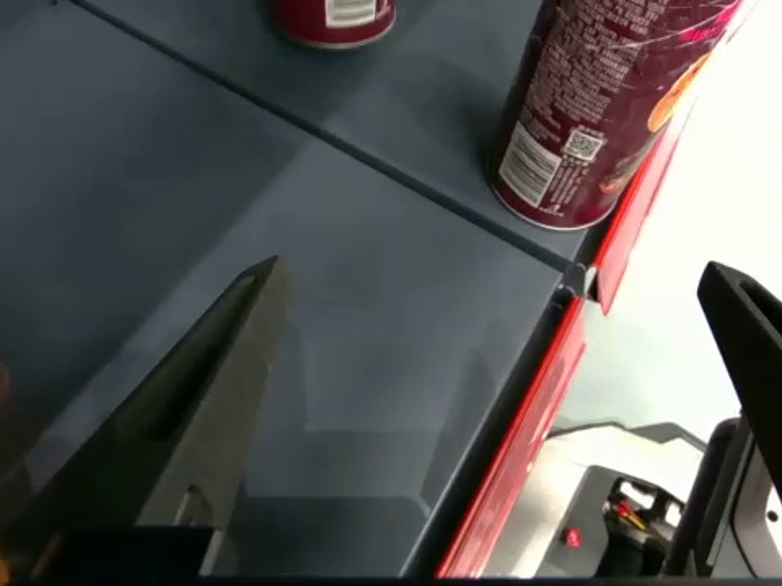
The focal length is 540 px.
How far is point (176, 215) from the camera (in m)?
0.227
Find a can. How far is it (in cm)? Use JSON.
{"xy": [615, 56], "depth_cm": 17.2}
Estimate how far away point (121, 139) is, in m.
0.239
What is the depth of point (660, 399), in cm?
112.3
